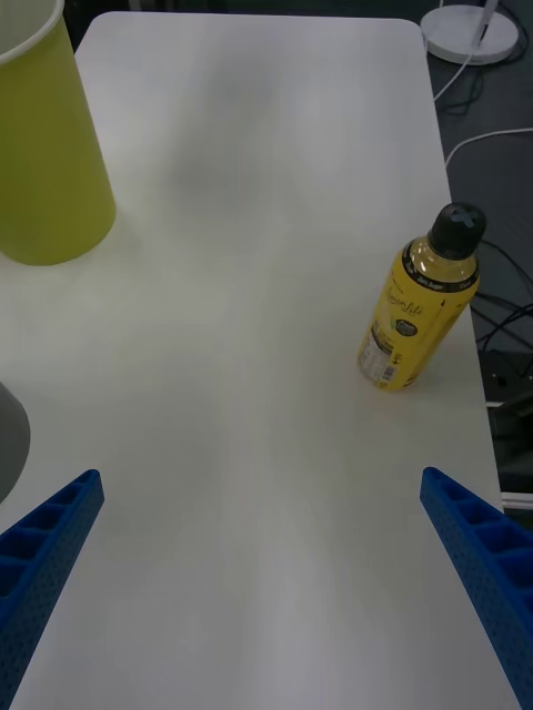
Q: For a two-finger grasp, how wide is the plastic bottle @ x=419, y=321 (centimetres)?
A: 6.3 cm.
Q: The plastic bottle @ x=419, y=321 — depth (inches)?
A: 12.8 in.
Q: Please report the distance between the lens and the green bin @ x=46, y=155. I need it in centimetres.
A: 41.5 cm.
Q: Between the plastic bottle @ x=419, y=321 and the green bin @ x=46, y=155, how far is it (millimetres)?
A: 376 mm.
